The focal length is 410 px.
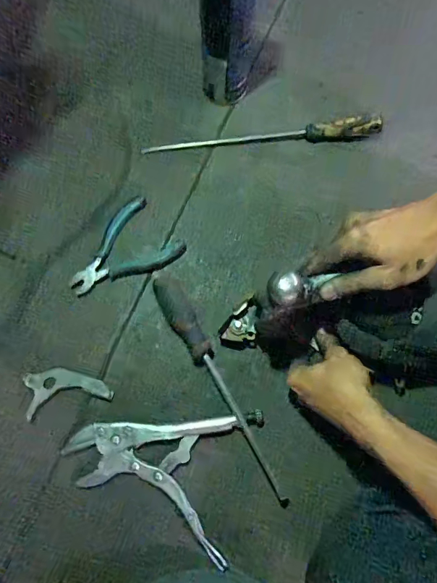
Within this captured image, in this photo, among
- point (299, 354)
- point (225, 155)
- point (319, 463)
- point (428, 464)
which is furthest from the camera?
point (225, 155)

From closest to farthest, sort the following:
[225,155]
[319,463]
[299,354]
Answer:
[319,463] → [299,354] → [225,155]

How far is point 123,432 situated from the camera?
1.591ft

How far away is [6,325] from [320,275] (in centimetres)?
40.4

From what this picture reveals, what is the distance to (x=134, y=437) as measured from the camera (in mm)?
484

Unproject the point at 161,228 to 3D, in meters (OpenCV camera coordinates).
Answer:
(-0.078, -0.086, 0.556)

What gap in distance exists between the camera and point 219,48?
526 mm

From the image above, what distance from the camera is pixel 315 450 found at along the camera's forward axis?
472 millimetres

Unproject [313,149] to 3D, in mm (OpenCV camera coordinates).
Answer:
(138, -206, 588)

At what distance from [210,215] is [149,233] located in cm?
8.7

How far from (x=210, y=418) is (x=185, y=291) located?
0.162 m

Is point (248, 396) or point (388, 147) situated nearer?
point (248, 396)

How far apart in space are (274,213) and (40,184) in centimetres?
32.3

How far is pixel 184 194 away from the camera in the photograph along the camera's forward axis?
0.569m

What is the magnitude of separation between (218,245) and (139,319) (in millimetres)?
146

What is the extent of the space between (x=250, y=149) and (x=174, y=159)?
11.0cm

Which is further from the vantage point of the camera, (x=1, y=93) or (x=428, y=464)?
(x=1, y=93)

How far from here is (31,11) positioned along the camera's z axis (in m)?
0.526

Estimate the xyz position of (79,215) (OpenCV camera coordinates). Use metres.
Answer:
(-0.190, -0.104, 0.556)

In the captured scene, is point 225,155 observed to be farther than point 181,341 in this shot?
Yes

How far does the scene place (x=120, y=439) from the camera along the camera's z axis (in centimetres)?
48.2

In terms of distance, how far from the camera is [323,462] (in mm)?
464

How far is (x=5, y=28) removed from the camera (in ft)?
1.723
